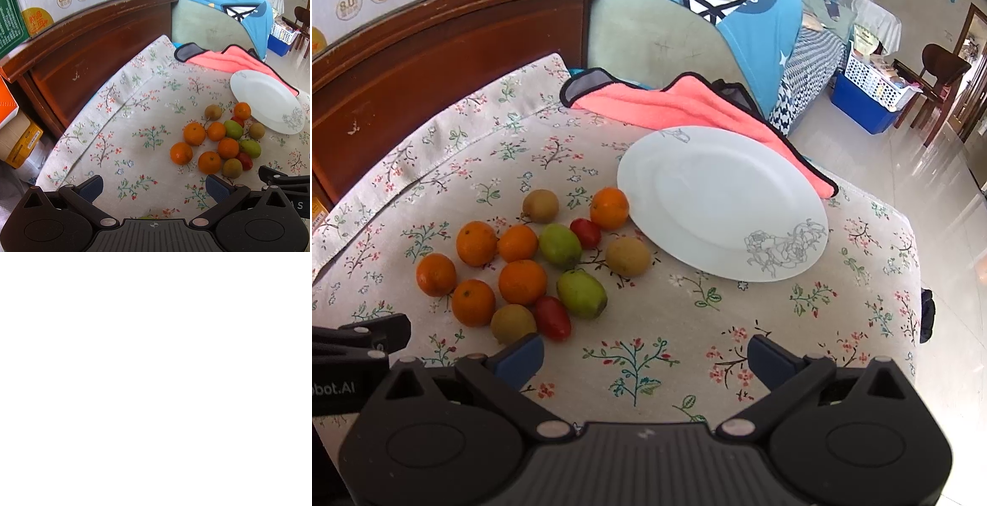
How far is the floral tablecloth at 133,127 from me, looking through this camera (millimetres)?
Close to 258 mm.
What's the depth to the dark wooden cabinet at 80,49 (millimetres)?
Depth: 216 mm.
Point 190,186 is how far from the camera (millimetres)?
195 mm, roughly.
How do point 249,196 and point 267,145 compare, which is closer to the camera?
Point 249,196, it seems.
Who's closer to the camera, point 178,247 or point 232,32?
That's point 178,247.
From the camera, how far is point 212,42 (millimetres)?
431 mm or so.
